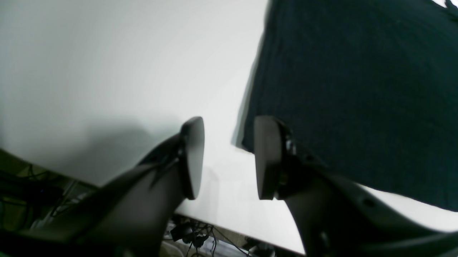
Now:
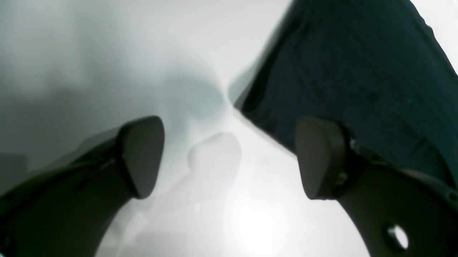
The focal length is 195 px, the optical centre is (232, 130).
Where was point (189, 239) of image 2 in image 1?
[215, 126]
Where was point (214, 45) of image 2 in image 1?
[211, 13]
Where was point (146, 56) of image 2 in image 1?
[168, 25]
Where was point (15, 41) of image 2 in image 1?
[94, 29]
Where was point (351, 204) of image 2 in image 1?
on the gripper
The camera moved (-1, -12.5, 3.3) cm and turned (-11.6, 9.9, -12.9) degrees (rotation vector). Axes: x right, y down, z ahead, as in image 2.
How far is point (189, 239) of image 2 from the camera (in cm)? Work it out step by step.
Match in image 1: (215, 126)
Lens distortion: small
Without the rotation = (215, 126) rotated by (11.6, -9.9, 12.9) degrees = (185, 77)
Disparity in y = 77 - 239 = -162 px
Pixels from centre = 77 - 130 = -53 px
Depth = (focal length × move down - pixels from centre × move ahead) / disparity = (195 × (-12.5) - (-53) × 3.3) / (-162) = (-2437.5 - (-174.9)) / (-162) = -2262.6 / (-162) = 14.0 cm
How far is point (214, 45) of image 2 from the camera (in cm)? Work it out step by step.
Match in image 1: (211, 13)
Lens distortion: small
Without the rotation = (211, 13) rotated by (11.6, -9.9, 12.9) degrees = (207, -59)
Disparity in y = -59 - 45 = -104 px
Pixels from centre = -59 - 130 = -189 px
Depth = (focal length × move down - pixels from centre × move ahead) / disparity = (195 × (-12.5) - (-189) × 3.3) / (-104) = (-2437.5 - (-623.7)) / (-104) = -1813.8 / (-104) = 17.4 cm
